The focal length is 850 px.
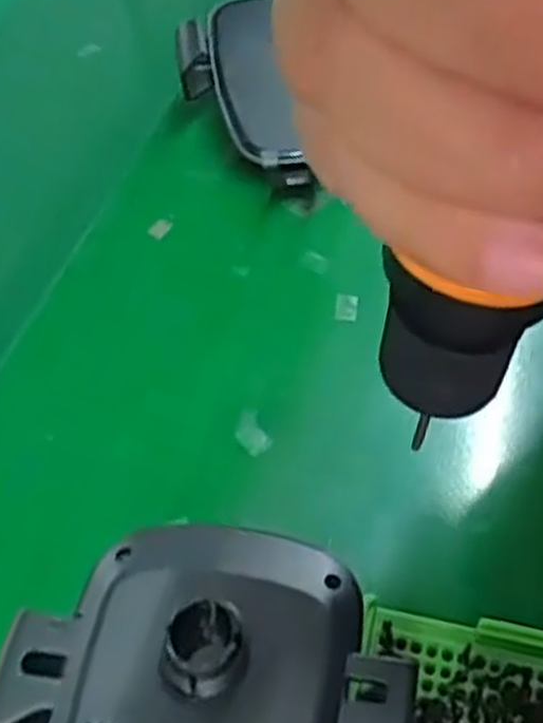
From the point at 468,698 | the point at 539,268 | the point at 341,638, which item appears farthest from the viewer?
the point at 468,698

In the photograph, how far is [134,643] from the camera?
0.220 metres

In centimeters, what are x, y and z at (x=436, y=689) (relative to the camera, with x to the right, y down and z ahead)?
(4.8, 9.1, 25.9)

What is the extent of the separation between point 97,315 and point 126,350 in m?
0.019

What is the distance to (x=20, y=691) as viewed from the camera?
220mm

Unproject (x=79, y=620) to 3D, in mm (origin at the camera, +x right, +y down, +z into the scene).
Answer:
(-45, 61, 228)

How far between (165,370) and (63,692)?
0.129m

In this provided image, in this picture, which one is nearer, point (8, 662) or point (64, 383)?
point (8, 662)

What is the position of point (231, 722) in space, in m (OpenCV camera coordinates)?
(-0.008, 0.079, 0.210)

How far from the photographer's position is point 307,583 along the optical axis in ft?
0.749

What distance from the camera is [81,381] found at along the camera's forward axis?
12.95 inches

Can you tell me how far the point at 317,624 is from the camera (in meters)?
0.222

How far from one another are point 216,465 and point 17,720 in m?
0.115

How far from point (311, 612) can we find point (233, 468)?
9.9 cm

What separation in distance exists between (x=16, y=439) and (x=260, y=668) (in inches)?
5.74

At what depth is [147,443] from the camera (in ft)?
1.052

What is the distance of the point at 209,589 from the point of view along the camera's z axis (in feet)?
0.745

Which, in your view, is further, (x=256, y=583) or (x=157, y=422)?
(x=157, y=422)

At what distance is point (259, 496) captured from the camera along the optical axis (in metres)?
0.316

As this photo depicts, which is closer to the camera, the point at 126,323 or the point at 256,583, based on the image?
the point at 256,583

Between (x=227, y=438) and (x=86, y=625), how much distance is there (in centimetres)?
10.4

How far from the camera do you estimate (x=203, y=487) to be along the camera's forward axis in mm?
316

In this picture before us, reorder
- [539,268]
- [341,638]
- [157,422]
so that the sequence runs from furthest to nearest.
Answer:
[157,422] → [341,638] → [539,268]
